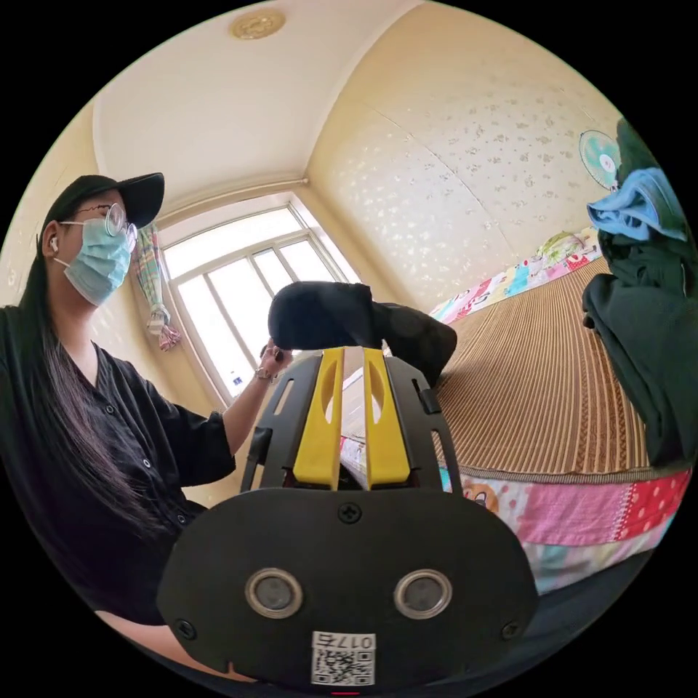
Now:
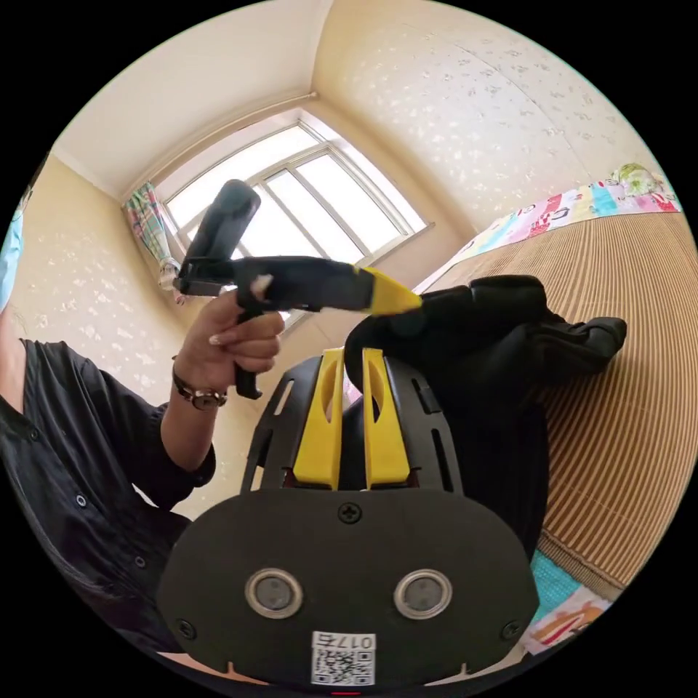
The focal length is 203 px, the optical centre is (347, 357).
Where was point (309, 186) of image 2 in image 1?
[288, 267]
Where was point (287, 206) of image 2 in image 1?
[268, 283]
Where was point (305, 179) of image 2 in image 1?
[286, 260]
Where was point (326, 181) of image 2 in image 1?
[302, 265]
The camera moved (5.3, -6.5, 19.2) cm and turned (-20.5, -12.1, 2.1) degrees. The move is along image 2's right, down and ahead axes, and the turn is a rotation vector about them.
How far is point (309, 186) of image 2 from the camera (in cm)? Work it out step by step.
Match in image 1: (288, 267)
Lens distortion: too large to triangulate
Estimated depth ≈ 136.5 cm
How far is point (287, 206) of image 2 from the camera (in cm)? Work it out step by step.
Match in image 1: (268, 283)
Lens distortion: too large to triangulate
Estimated depth ≈ 136.3 cm
